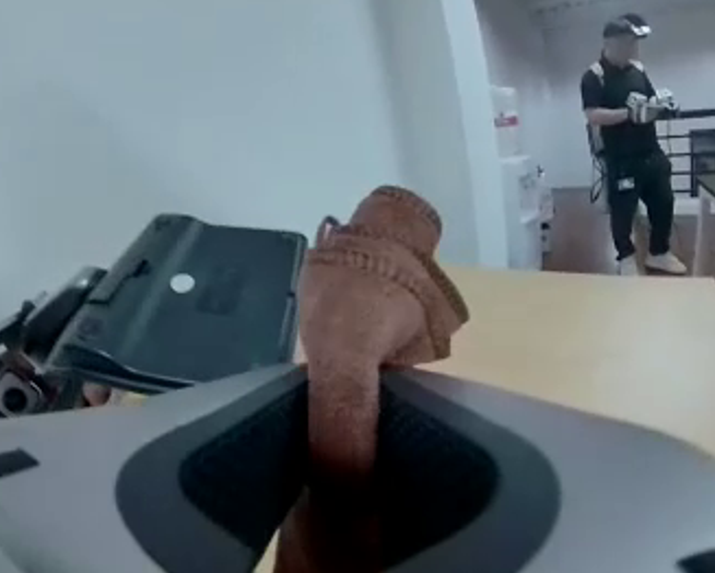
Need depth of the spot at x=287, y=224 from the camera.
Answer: 0.891 meters
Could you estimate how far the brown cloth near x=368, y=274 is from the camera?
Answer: 0.103 meters
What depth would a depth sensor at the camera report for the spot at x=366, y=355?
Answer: 0.100 meters
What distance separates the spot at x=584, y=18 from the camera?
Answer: 3.114 meters
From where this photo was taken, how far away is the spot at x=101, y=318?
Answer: 0.151 meters
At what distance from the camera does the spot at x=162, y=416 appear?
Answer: 0.073 meters
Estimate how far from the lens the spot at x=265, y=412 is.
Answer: 0.084 meters
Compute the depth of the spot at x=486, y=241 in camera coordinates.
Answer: 1.472 meters
